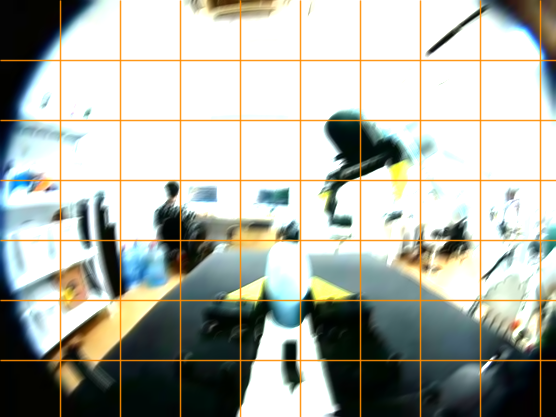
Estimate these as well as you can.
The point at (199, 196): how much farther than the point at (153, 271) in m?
Approx. 1.19 m
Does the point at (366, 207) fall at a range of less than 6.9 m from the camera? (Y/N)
Y
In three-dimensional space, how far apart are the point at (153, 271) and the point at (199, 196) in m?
Approx. 1.47 m
